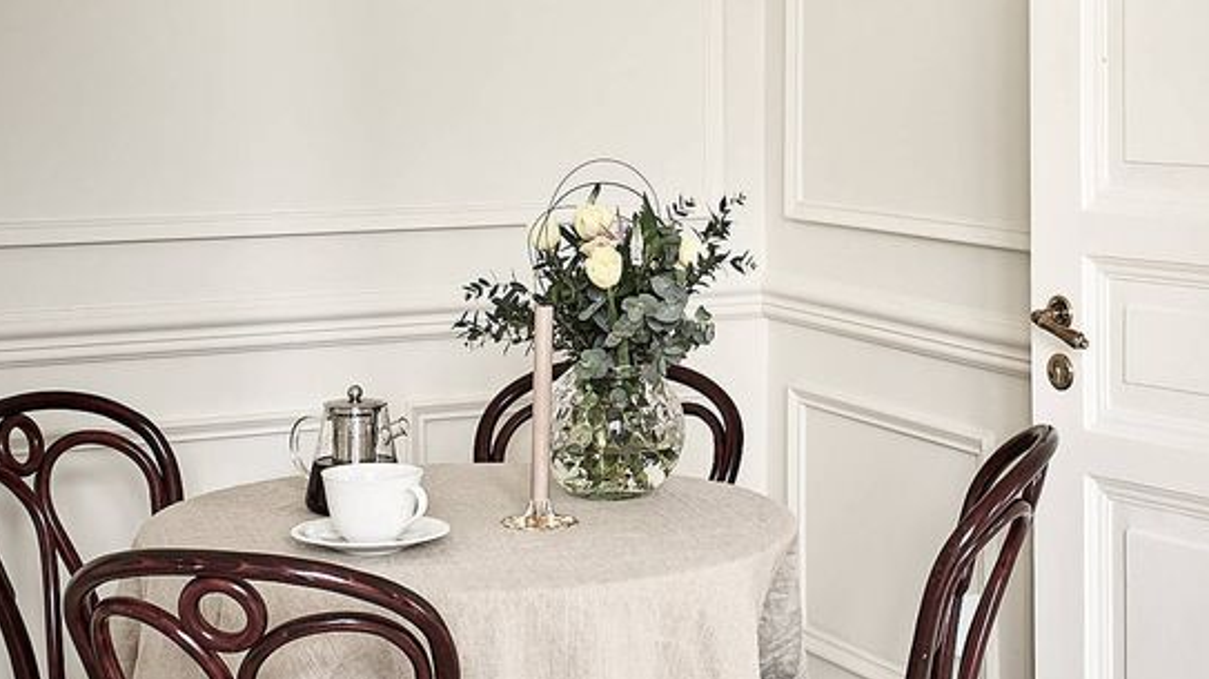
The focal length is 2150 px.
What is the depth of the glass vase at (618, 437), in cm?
291.4
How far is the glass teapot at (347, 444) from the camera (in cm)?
275.4
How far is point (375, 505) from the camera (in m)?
2.619
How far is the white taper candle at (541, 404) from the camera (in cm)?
278.7
